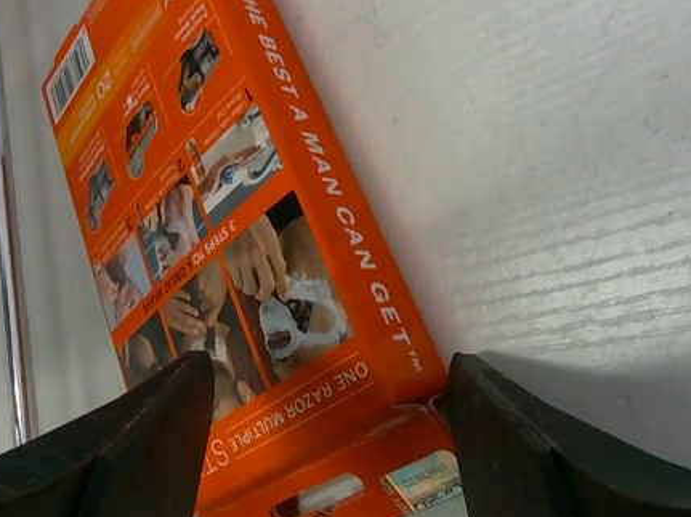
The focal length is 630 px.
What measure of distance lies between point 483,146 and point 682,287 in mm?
53

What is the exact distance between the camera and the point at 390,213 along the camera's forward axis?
0.164 metres

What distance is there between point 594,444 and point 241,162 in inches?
4.52

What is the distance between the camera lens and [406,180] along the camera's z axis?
0.161m

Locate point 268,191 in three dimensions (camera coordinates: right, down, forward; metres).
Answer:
(-0.020, -0.017, 0.163)

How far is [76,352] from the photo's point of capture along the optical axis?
10.56 inches

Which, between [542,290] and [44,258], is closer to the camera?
[542,290]

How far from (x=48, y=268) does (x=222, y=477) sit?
16.7 cm

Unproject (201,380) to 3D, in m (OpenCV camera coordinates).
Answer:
(-0.031, 0.026, 0.133)

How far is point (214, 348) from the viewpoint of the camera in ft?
0.570

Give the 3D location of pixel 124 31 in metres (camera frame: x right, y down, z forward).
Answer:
(-0.073, -0.075, 0.207)

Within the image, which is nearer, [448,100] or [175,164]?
[448,100]

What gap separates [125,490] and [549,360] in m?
0.090

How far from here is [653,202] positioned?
0.124 metres

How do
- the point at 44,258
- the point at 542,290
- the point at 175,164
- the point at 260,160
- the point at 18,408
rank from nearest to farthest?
the point at 542,290, the point at 260,160, the point at 175,164, the point at 18,408, the point at 44,258

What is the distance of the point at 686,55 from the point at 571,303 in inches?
2.06

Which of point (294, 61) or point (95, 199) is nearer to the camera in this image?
point (294, 61)

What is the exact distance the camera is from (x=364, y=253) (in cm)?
15.5

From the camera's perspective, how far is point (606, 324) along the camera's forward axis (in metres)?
0.128

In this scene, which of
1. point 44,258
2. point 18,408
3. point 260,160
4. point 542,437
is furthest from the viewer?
point 44,258

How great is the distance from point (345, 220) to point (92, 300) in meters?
0.150

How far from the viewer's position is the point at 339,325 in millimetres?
147

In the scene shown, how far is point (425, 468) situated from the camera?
0.147 meters
